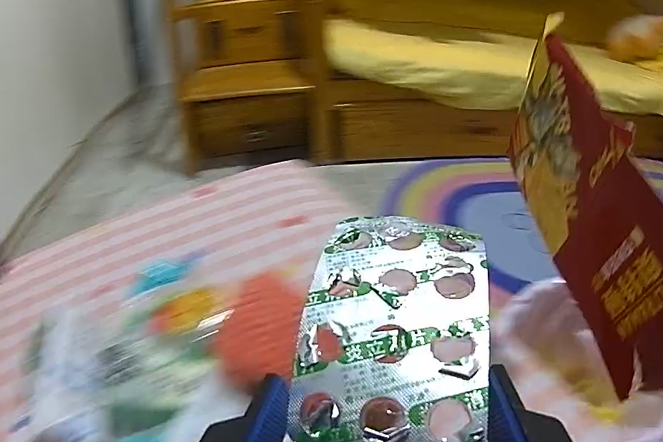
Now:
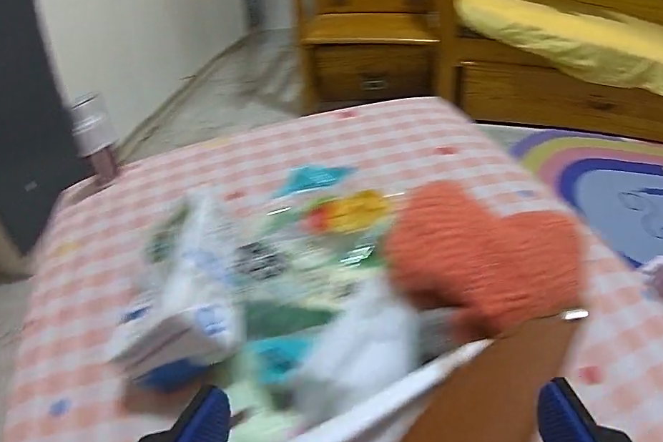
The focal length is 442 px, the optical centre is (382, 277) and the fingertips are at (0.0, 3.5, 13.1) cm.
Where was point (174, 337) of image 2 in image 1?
out of view
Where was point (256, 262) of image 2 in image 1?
[115, 365]
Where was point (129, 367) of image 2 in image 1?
out of view
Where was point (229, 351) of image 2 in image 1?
out of view
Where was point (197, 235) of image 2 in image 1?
[60, 349]
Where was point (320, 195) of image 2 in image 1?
[168, 292]
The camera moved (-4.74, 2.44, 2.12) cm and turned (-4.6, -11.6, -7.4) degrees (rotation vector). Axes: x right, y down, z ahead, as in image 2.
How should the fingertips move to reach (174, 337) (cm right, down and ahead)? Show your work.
Match in image 1: out of view, so can't triangulate
Depth ≈ 18.6 cm
Right of the camera ≈ -9.6 cm
Down from the camera ≈ 2.8 cm
Offset = (right, down, depth) - fingertips = (-9.6, 2.8, 18.6) - (0.0, 3.5, 13.1) = (-9.6, -0.7, 5.5) cm
Would closing now pinch that exact spot? no
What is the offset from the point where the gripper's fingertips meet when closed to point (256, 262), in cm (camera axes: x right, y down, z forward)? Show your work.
Match in image 1: (115, 365)
Lens distortion: too large to triangulate
Depth ≈ 24.7 cm
Right of the camera ≈ -7.3 cm
Down from the camera ≈ -0.8 cm
Offset = (right, down, depth) - fingertips = (-7.3, -0.8, 24.7) - (0.0, 3.5, 13.1) = (-7.3, -4.3, 11.6) cm
Would closing now pinch that exact spot? no
